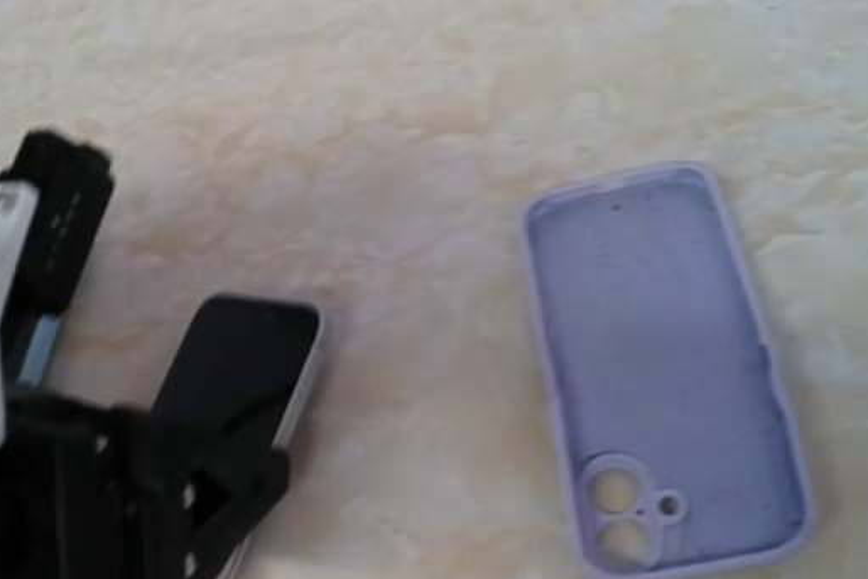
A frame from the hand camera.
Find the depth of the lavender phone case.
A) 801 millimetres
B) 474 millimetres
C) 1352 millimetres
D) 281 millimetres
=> D
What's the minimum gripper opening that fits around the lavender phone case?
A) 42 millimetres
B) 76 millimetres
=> B
